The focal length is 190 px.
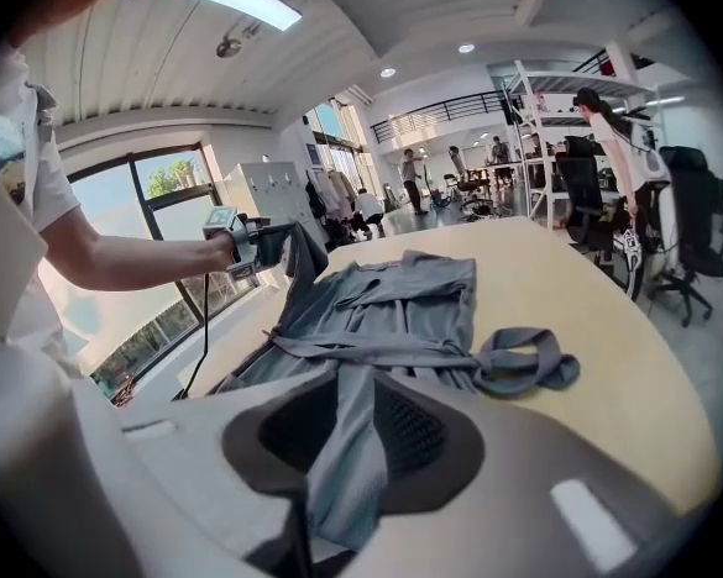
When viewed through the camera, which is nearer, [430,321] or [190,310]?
[430,321]

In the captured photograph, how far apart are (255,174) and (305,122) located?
256.4cm

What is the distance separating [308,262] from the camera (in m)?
0.441

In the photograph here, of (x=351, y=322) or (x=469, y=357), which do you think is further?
(x=351, y=322)

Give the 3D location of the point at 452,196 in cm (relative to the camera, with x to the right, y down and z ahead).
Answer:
(257.5, -255.0, 458.4)

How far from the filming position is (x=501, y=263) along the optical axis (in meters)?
0.399

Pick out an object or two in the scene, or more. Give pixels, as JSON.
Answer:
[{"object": "hem", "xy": [350, 461]}]

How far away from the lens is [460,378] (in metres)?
0.191

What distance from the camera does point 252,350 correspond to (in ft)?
1.303

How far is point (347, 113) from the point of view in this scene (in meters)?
4.738

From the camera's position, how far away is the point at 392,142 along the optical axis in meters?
5.545

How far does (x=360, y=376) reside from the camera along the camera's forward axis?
10.02 inches

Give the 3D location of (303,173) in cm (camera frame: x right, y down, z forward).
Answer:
(-104.5, -210.5, 294.3)

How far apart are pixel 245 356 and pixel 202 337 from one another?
6.102ft

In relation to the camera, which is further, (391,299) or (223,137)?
(223,137)

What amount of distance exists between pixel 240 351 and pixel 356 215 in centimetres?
368.5

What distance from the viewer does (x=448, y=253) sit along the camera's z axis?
0.548 meters

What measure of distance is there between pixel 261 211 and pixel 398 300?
2.057 m
